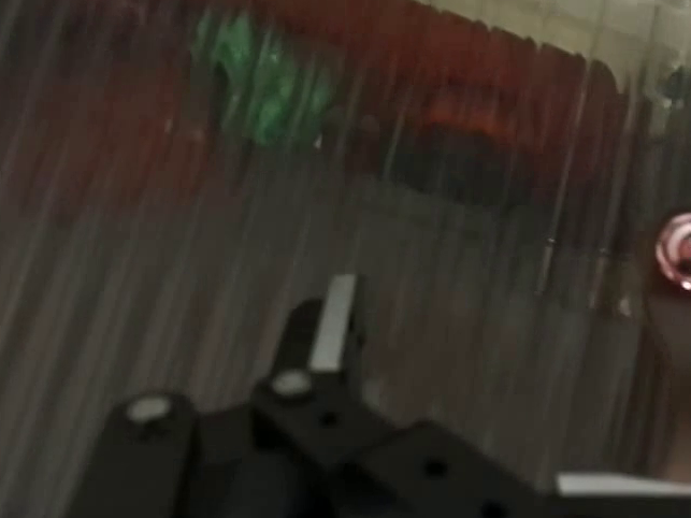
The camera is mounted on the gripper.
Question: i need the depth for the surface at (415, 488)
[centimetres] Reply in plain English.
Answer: It's 8.9 cm away.

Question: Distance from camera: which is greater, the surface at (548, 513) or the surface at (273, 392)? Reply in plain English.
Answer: The surface at (273, 392) is the more distant one.

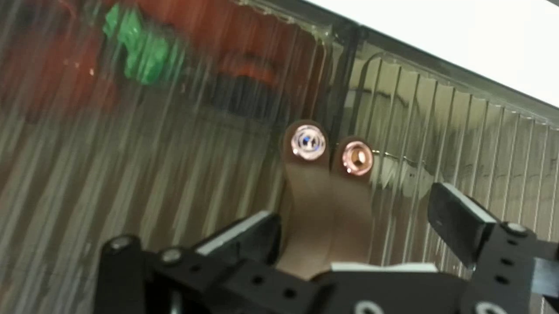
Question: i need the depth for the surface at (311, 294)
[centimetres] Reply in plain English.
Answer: It's 7.9 cm away.

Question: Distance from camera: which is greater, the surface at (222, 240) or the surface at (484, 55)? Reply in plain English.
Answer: The surface at (484, 55) is the more distant one.

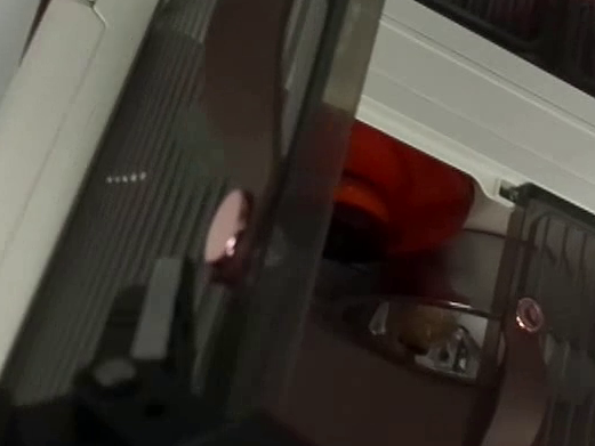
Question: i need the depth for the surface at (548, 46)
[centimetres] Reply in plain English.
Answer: It's 42.8 cm away.

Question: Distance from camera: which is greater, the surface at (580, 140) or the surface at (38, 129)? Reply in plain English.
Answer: The surface at (580, 140) is the more distant one.

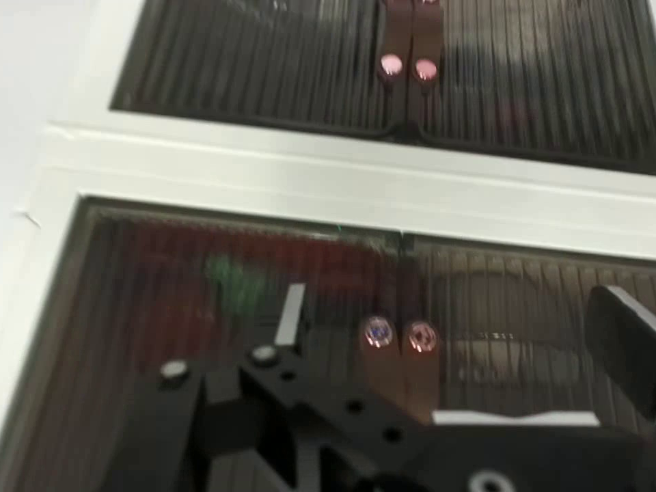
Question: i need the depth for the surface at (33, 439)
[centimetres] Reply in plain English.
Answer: It's 25.6 cm away.

